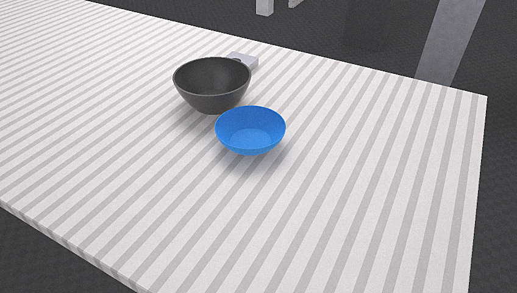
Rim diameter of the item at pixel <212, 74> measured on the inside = 6 inches
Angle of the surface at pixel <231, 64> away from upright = 15 deg
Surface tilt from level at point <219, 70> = 65 deg
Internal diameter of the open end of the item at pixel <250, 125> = 5 inches
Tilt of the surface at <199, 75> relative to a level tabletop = 63 deg
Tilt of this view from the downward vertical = 49 deg
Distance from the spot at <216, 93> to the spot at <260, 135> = 7 inches
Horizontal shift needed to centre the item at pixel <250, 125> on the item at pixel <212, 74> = 6 inches
